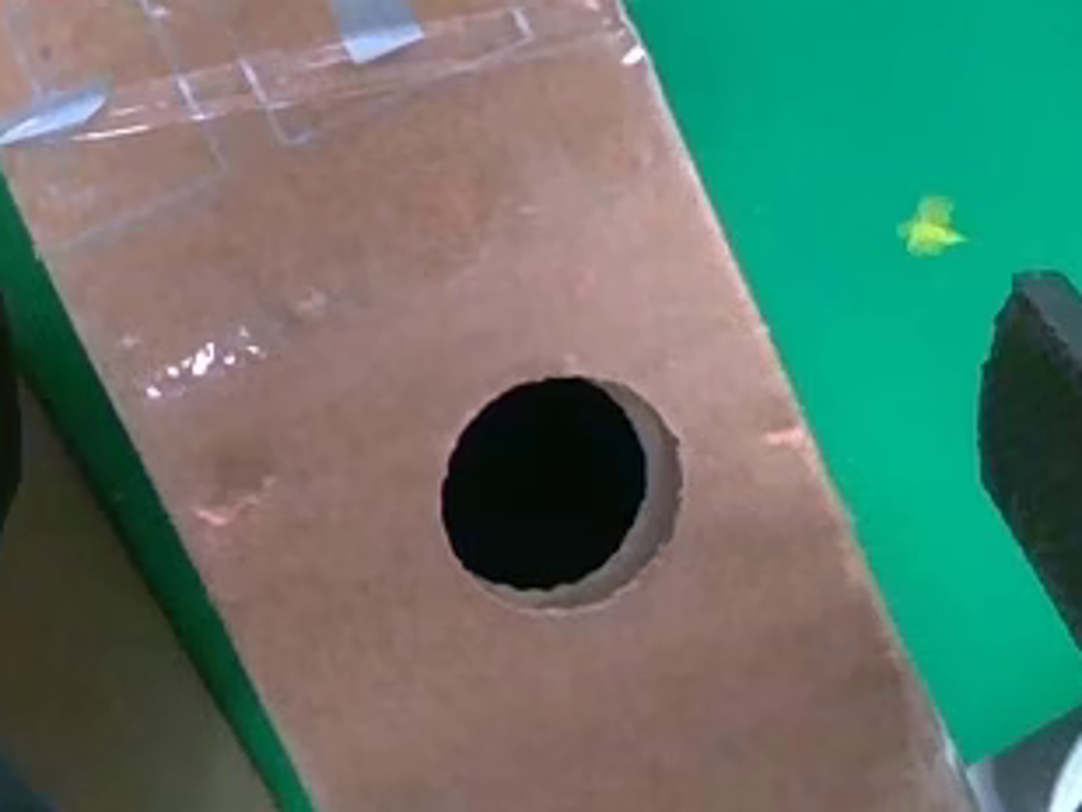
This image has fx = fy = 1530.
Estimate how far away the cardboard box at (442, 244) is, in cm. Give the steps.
True span ≈ 5.3 cm
Edge pixels: (115, 391), (678, 140)
Apparent span = √((678 - 115)² + (391 - 140)²) = 616 px
Distance from the camera = focal length × true span / apparent span = 1530 × 5.3 / 616 = 13.2 cm
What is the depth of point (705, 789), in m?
0.14
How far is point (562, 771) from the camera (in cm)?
13.9
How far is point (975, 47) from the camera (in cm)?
37.4
